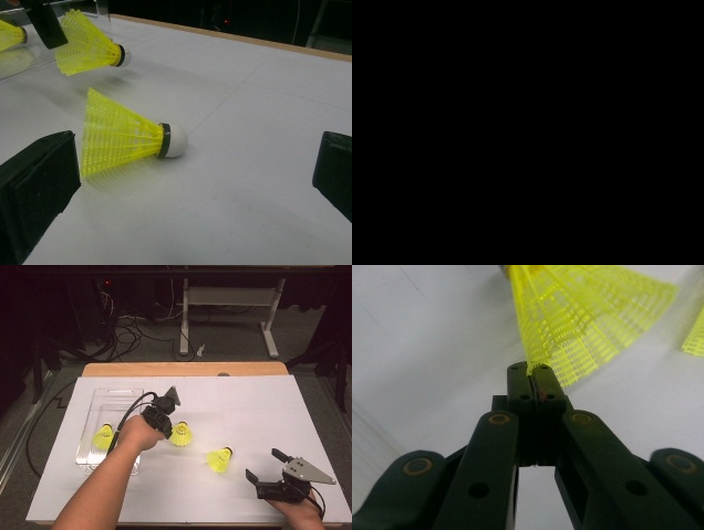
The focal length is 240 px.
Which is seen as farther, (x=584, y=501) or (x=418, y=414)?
(x=418, y=414)

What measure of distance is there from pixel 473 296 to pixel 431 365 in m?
0.048

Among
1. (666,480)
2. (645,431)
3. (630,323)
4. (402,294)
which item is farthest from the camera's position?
(645,431)

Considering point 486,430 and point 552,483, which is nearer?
point 486,430

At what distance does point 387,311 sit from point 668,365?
0.190m

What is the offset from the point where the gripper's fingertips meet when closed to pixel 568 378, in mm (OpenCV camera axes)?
(28, -8, 52)

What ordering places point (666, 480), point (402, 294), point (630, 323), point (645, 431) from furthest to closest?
point (645, 431) → point (630, 323) → point (402, 294) → point (666, 480)

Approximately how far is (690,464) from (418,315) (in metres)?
0.143

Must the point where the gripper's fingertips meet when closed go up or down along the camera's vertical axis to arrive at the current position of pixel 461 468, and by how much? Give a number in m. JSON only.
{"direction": "down", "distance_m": 0.022}

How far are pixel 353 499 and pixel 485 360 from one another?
0.122 meters

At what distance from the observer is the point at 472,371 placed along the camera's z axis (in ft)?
0.484

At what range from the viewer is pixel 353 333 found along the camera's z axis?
12.8 centimetres

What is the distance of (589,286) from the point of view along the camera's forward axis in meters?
0.147

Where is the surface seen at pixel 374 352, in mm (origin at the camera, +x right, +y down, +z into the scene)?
(-89, -26, 133)

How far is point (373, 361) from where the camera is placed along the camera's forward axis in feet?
0.437

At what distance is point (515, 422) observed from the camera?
79 mm

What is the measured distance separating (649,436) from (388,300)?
19.9 centimetres

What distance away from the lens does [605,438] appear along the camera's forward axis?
0.072m

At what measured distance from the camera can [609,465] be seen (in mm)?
61

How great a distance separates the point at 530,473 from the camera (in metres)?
0.170

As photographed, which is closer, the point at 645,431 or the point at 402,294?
the point at 402,294

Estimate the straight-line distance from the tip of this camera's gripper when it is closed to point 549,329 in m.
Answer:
0.046

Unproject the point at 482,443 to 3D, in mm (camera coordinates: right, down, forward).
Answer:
(-13, 13, 68)

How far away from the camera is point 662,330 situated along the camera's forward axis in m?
0.173

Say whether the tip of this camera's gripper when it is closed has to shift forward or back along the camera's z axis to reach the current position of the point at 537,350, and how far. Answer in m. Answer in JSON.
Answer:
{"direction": "forward", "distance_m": 0.027}

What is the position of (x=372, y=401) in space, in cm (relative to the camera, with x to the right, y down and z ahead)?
(-9.3, 0.2, 13.7)
